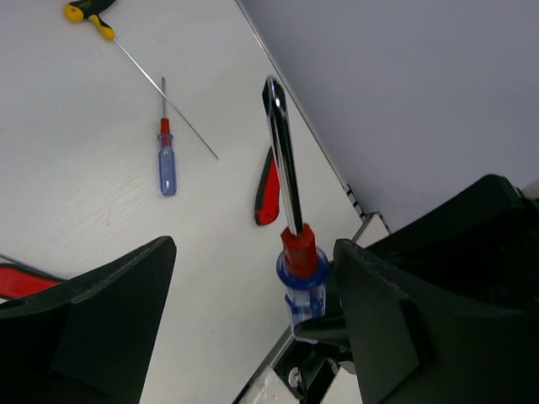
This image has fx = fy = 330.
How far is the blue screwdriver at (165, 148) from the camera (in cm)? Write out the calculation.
Physical size ~ 16.3 cm
Opposite edges: (161, 78), (169, 195)
Size in the image = sqrt((169 - 161)**2 + (195 - 78)**2) = 117 px
Distance from the camera = focal length * physical size / size in the image = 330 * 16.3 / 117 = 46.0 cm
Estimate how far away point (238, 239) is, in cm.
48.5
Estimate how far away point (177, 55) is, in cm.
46.8
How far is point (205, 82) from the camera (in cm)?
48.9
